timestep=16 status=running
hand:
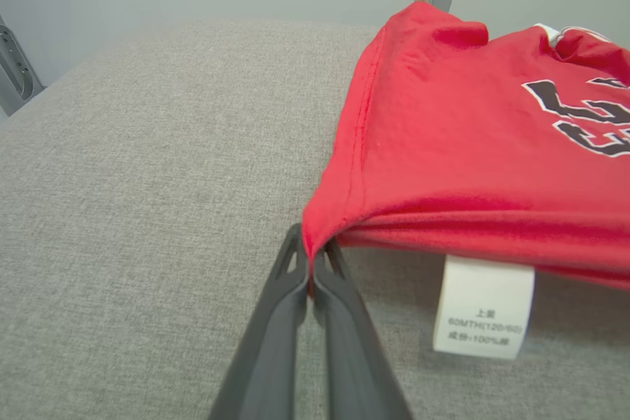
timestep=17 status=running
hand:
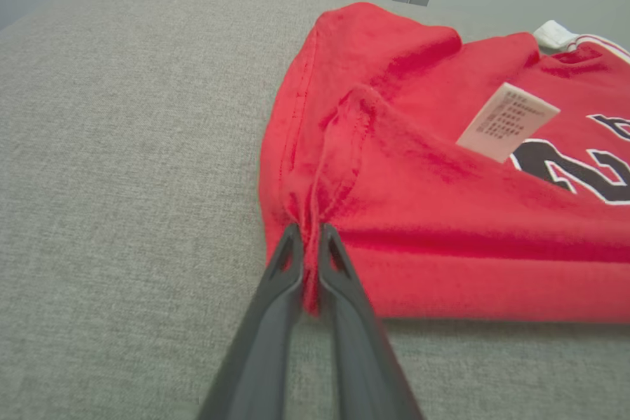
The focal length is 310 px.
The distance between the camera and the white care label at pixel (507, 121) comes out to 13.4 cm.
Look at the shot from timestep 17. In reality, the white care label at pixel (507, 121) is 3.3 cm wide.
